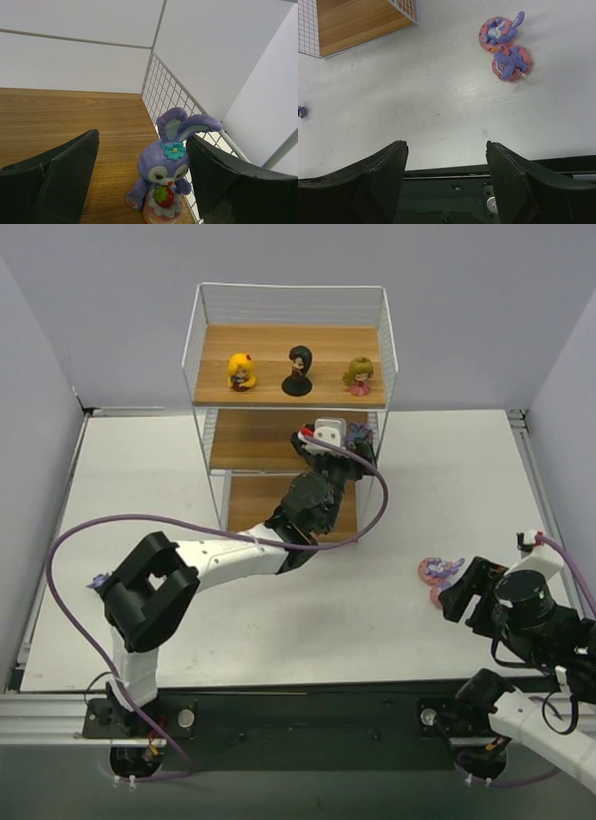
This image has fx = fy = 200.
### Depth reading at the worktop located at (438,90)? Round it. Tell me briefly.
Maybe 40 cm.

### Depth estimate for pixel (499,12), please. Round it. Answer in a sentence.
It's 36 cm away.

### depth of pixel (303,5)
Round it. Tell me briefly.
Maybe 56 cm.

### For pixel (488,190) and pixel (429,2), which is farther from the camera? Answer in a sentence.
My answer is pixel (429,2).

### Which is the more distant of pixel (542,108) and pixel (453,176)? Answer in a sentence.
Pixel (453,176) sits farther back.

### Range to pixel (371,7)? Round it. Tell me briefly.
Looks like 45 cm.

### Give an estimate of the distance between pixel (429,2) and the worktop located at (438,90). Round it. Tell me briefly.
Around 19 cm, point to point.

